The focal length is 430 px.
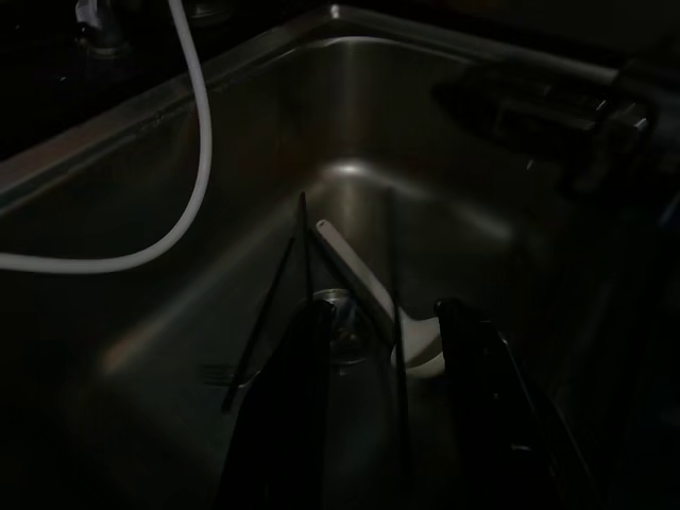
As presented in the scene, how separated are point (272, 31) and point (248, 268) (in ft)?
0.825

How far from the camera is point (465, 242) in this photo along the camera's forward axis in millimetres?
517

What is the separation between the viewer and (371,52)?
0.480 meters

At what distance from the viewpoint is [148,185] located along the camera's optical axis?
0.374m

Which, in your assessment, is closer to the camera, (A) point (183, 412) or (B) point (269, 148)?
(A) point (183, 412)

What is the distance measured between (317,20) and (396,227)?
0.834ft

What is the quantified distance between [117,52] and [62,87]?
0.056 metres

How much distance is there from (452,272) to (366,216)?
0.424ft

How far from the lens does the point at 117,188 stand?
0.351 metres

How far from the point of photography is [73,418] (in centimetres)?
34.9

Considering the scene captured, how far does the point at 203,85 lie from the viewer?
37.1cm

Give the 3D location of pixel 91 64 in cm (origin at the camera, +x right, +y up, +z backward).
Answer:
(-20.6, 15.8, -35.4)

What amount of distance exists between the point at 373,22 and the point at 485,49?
0.427ft

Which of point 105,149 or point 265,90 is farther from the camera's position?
point 265,90

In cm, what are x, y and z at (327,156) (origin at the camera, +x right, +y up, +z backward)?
(-1.7, 12.7, -55.6)

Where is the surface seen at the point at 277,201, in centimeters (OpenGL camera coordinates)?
(-7.6, 6.5, -51.9)

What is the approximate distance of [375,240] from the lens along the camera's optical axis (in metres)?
0.522

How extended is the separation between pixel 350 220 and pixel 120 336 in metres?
0.284

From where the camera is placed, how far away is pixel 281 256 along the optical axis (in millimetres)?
495

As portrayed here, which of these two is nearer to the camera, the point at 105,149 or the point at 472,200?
the point at 105,149

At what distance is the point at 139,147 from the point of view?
35.5cm
